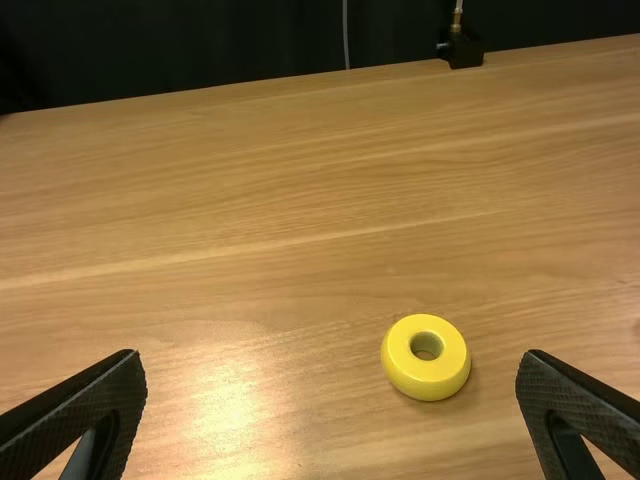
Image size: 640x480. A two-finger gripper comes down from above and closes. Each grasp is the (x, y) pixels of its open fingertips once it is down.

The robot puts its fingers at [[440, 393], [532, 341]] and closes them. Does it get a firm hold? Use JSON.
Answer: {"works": false, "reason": "finger_hits_object"}

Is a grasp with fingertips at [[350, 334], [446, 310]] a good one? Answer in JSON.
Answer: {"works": false, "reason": "slips"}

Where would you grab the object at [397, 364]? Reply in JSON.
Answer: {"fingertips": [[363, 349], [487, 381]]}

